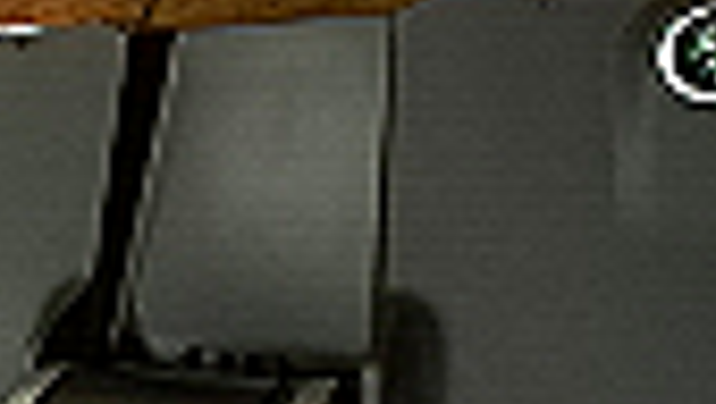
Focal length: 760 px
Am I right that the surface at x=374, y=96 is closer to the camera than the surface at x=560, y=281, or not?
no
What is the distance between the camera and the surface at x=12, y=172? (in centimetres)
51.8 cm
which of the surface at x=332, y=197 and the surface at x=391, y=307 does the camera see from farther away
the surface at x=332, y=197
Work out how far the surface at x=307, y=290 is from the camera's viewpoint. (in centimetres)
47.0 cm
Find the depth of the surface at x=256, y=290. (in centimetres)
48.0 cm
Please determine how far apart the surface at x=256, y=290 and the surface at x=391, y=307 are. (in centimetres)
10.2 cm
